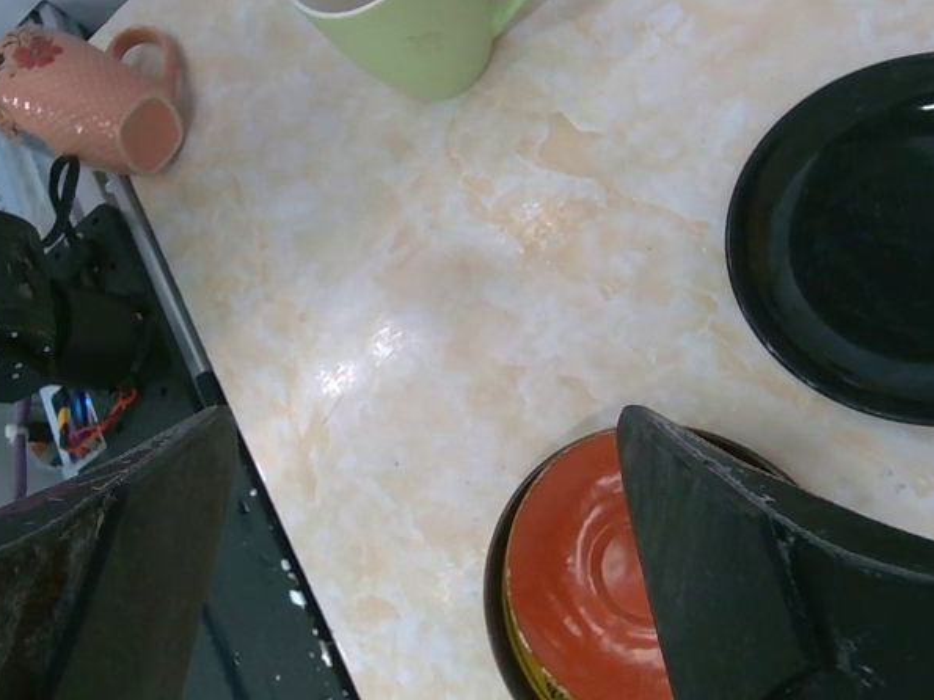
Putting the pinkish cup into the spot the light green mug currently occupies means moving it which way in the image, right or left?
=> Right
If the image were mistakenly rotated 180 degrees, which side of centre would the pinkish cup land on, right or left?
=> Right
